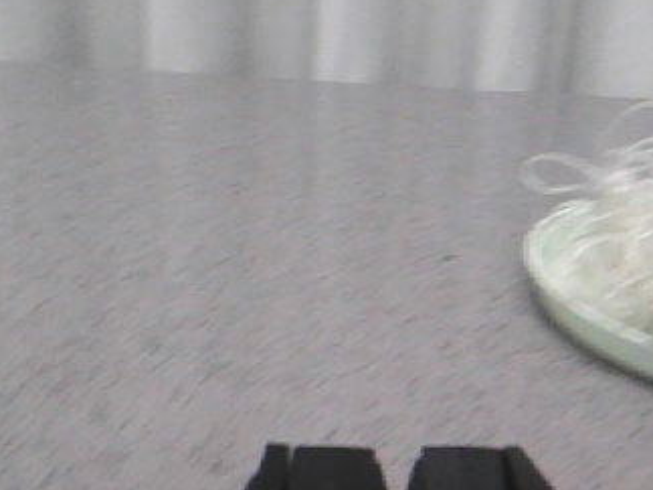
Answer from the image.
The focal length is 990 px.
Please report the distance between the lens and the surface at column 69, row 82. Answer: roughly 731 millimeters
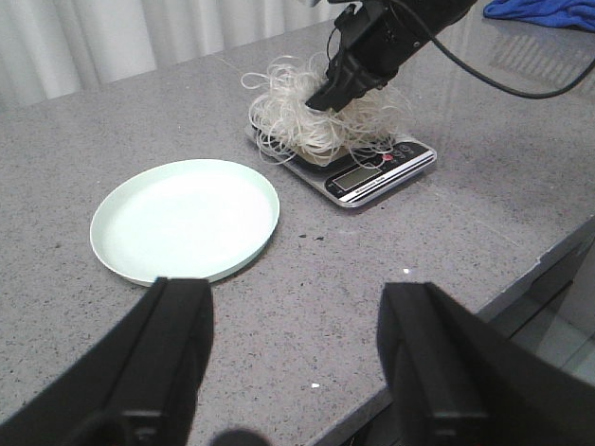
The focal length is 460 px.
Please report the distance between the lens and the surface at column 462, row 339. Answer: roughly 88 millimeters
